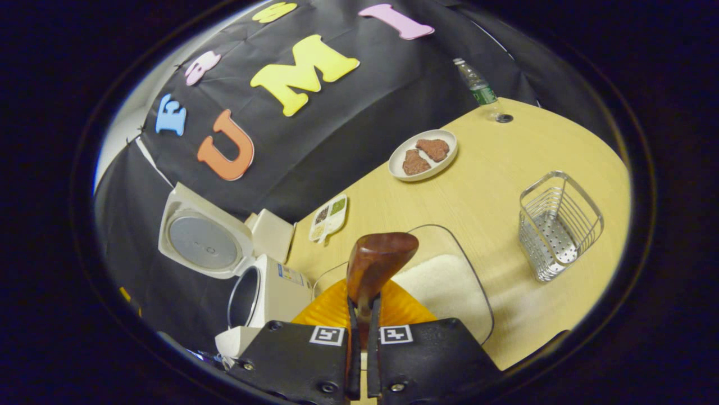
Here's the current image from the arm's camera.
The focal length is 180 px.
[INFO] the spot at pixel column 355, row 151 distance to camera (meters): 0.65
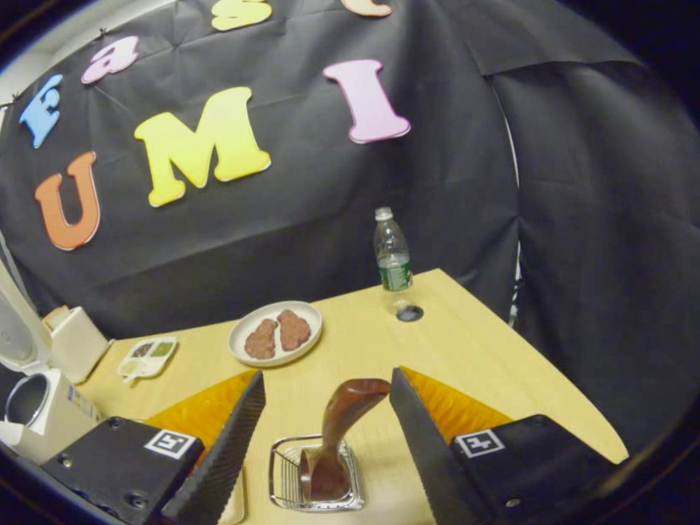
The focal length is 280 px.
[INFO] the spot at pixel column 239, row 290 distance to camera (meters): 0.71
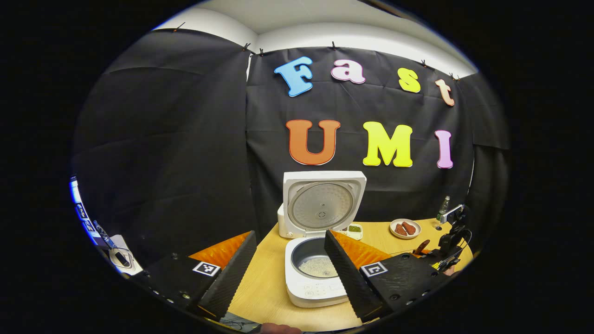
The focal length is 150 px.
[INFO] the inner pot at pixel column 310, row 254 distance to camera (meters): 0.45
